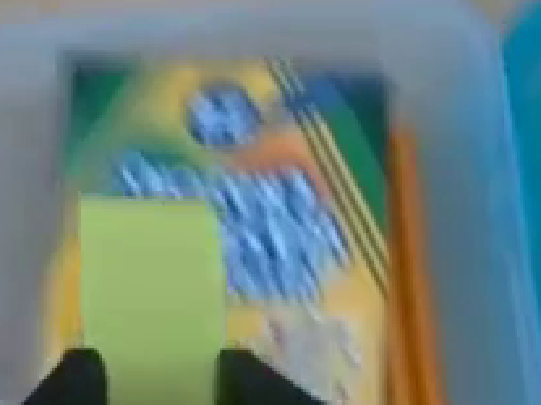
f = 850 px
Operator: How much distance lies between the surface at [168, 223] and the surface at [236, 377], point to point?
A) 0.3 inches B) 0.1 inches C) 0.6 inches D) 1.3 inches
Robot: D
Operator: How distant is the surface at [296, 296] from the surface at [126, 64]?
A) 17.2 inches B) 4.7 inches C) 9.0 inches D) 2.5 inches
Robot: D
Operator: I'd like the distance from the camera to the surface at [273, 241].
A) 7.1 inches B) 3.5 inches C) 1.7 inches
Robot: A
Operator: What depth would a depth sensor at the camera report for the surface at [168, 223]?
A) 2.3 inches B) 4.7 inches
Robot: B
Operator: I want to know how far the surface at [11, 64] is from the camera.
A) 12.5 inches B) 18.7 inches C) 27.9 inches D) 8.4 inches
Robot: D
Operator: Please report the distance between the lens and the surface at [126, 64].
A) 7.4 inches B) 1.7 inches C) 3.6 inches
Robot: A
